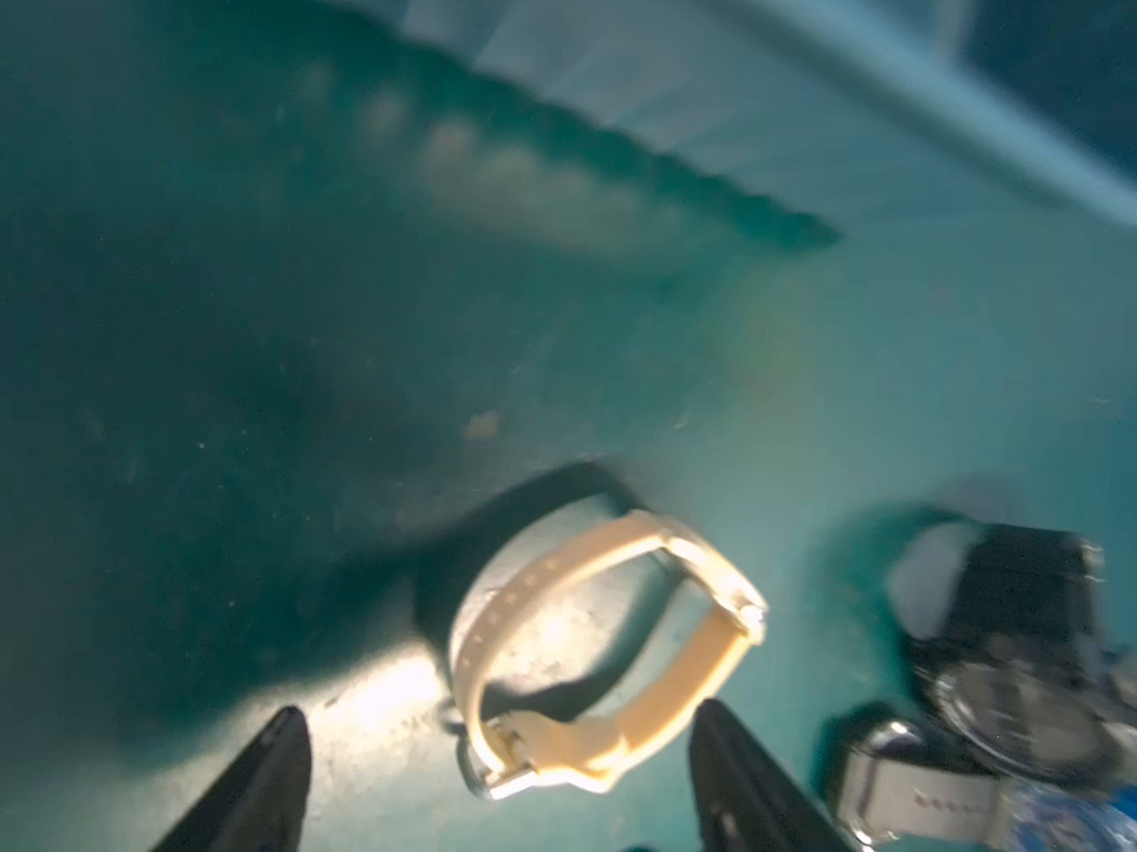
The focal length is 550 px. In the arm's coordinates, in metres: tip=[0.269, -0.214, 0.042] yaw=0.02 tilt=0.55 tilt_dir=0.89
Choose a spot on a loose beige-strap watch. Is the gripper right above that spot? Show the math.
Loose beige-strap watch: at (561, 569)
Going straight down, the gripper lands at: (453, 627)
Error right in the image ≈ 0.022 m
Error up in the image ≈ 0.013 m
Image right, in the arm's axes = (cos(yaw), sin(yaw)) = (cos(0.02), sin(0.02)) = (1.000, 0.020)
Image up, in the arm's axes = (-sin(yaw), cos(yaw)) = (-0.020, 1.000)
Move = error right · image right + error up · image up = 0.022 · (1.000, 0.020) + 0.013 · (-0.020, 1.000) = (0.022, 0.013) m
New position = tip + move = (0.269, -0.214) + (0.022, 0.013) = (0.291, -0.201) m
Length of the move = √(0.022² + 0.013²) = 0.026 m
Lined up (within 0.02 m)? 0.026 ≥ 0.02, so no
